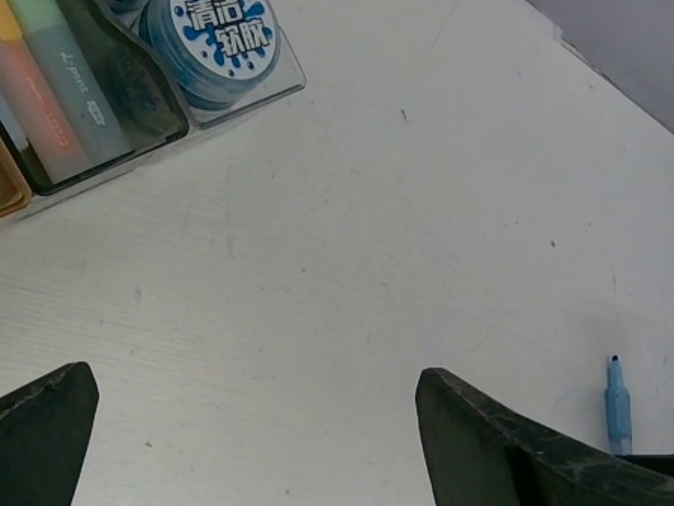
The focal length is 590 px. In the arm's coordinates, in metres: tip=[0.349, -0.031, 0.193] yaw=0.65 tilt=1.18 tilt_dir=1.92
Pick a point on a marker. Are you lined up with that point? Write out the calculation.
Marker: at (50, 39)
Where the gripper would land if lowered vertically: (62, 403)
Offset right in the picture: about -0.027 m
Offset up in the picture: about 0.175 m
Picture right, in the arm's axes = (cos(yaw), sin(yaw)) = (cos(0.65), sin(0.65)) = (0.796, 0.605)
Picture up, in the arm's axes = (-sin(yaw), cos(yaw)) = (-0.605, 0.796)
Move = offset right * picture right + offset up * picture up = -0.027 * (0.796, 0.605) + 0.175 * (-0.605, 0.796) = (-0.127, 0.123) m
New position = tip + move = (0.349, -0.031) + (-0.127, 0.123) = (0.222, 0.092) m
Length of the move = sqrt((-0.127)^2 + 0.123^2) = 0.177 m
Lined up (within 0.02 m)? 0.177 >= 0.02, so no
